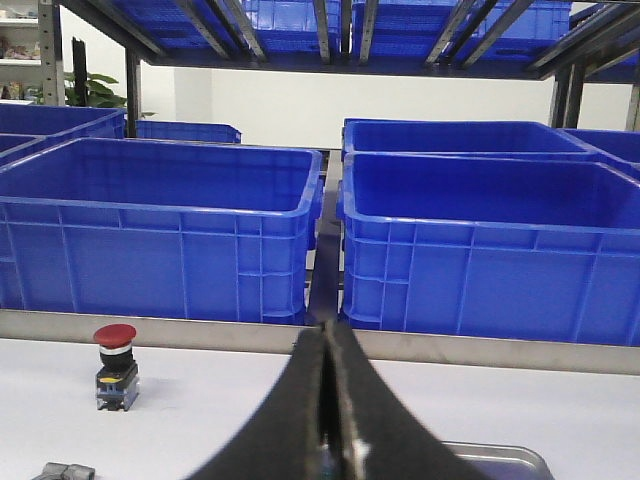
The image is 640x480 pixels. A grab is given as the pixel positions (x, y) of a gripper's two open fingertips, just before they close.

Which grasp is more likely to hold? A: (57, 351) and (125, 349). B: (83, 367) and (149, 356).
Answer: B

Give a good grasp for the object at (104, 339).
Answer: [[83, 367], [149, 356]]

